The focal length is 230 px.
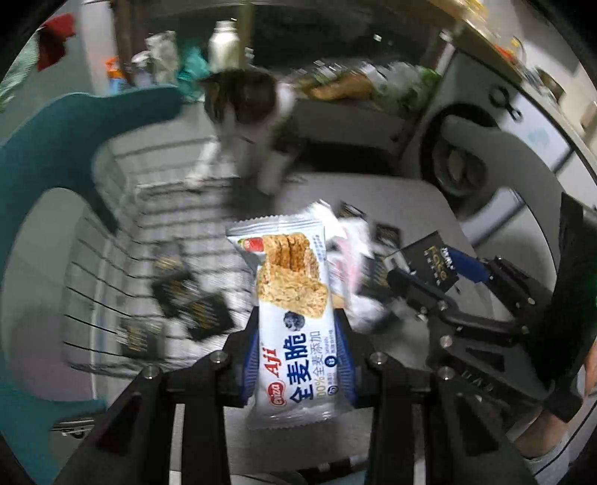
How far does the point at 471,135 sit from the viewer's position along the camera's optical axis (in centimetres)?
29.2

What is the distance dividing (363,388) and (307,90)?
3.237ft

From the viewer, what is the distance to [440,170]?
0.761 m

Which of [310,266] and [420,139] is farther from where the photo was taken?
[420,139]

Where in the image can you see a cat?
(246, 112)

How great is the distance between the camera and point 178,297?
0.238m

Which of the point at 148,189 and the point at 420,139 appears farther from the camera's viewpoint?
the point at 420,139

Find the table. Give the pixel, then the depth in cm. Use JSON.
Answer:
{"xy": [410, 202], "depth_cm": 40.9}

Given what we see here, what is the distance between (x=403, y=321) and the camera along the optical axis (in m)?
0.289

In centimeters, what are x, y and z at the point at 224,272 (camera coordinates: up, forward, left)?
(-2.4, 29.2, 9.3)

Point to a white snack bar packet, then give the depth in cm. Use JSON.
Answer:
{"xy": [295, 317], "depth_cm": 10.8}

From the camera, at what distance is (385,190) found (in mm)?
411

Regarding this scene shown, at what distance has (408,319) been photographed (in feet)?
0.955

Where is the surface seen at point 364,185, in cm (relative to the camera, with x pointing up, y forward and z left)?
(12.8, 40.7, -13.0)

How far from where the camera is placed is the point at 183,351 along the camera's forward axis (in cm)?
23.4

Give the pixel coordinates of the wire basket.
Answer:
(123, 239)

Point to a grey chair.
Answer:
[485,149]

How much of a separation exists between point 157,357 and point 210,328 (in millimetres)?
82

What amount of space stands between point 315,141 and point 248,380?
0.984 m

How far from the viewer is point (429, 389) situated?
63 millimetres

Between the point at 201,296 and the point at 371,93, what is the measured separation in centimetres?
96.9

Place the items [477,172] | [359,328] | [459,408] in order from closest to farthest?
[459,408], [359,328], [477,172]
